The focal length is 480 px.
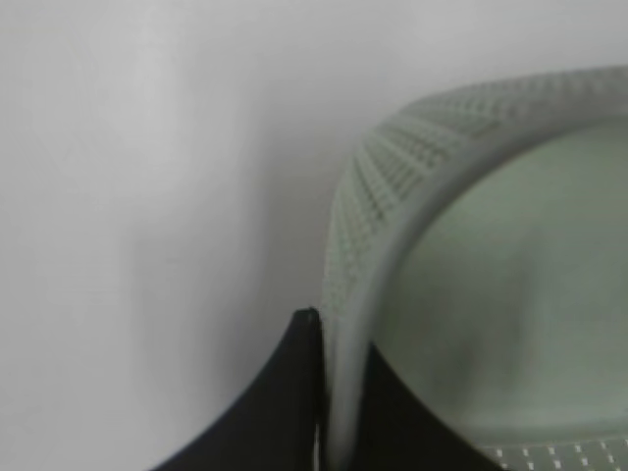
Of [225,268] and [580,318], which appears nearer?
[580,318]

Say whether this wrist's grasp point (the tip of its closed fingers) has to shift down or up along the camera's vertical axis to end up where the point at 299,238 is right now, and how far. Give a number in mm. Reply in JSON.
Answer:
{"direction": "up", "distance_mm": 25}

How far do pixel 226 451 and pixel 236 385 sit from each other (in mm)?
159

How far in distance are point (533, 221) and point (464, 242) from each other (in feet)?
0.08

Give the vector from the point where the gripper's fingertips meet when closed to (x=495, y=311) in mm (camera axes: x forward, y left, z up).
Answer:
(51, -61, 1)

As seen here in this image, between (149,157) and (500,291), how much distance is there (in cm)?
14.0

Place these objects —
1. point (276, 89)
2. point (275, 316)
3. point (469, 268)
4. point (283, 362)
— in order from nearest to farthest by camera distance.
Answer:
point (283, 362)
point (469, 268)
point (276, 89)
point (275, 316)

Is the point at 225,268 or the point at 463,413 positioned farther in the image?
the point at 225,268

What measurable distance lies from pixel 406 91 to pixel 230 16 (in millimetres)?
72

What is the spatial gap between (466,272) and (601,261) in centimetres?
5.0

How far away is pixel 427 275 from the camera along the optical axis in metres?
0.16

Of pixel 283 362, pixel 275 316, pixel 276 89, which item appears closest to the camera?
pixel 283 362

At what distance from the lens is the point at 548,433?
186mm

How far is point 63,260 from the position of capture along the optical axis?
0.640 feet

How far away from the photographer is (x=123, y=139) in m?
0.18

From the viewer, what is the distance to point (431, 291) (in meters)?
0.17

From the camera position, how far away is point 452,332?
6.74 inches

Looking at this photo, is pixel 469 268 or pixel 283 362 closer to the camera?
pixel 283 362

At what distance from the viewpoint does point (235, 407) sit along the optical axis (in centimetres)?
7.7

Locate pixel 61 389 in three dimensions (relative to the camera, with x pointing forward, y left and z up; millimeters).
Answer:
(209, 110, -72)

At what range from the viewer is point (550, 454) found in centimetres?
18.3

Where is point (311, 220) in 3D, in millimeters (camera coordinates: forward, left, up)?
(199, 2, 1)

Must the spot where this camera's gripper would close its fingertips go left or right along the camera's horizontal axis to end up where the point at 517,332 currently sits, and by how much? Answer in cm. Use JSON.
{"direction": "right", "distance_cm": 7.0}

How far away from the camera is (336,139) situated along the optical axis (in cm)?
19.2

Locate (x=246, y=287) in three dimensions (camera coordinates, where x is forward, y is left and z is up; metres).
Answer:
(0.205, 0.030, -0.028)

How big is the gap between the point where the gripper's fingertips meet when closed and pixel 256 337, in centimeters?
9.7
